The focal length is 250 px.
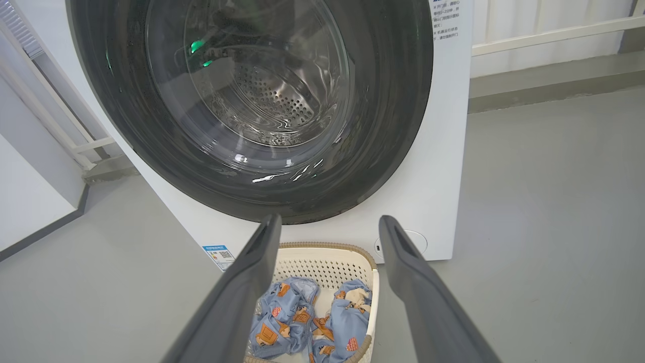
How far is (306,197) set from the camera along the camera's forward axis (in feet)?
1.401

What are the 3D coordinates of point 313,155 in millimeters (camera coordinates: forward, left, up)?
(428, 15, 44)

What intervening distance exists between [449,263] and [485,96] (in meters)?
0.841

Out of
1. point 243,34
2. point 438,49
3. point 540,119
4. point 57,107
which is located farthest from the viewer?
point 57,107

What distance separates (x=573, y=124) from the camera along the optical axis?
0.846 metres

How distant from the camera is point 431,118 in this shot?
360 millimetres

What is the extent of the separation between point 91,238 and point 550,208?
5.364ft

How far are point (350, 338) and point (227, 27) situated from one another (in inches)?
20.15

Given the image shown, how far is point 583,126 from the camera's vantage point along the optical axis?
82.6cm

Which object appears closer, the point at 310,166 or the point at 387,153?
the point at 387,153

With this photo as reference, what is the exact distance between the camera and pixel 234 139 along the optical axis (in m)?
0.462

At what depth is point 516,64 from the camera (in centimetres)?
112.4

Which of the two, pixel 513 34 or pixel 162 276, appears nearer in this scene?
pixel 162 276

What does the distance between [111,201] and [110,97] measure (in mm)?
1244

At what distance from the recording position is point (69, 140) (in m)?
1.326

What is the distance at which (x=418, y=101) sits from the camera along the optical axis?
304 millimetres

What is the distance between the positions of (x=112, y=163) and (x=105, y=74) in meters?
1.440

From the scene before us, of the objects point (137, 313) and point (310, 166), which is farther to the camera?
point (137, 313)

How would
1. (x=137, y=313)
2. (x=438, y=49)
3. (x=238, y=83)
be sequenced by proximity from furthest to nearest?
(x=137, y=313) > (x=238, y=83) > (x=438, y=49)

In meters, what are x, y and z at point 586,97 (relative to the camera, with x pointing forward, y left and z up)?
(0.965, -1.080, 0.345)

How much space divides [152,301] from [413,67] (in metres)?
0.832

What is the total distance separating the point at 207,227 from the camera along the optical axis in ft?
1.849

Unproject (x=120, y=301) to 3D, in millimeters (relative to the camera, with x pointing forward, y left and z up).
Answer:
(700, 587, -351)
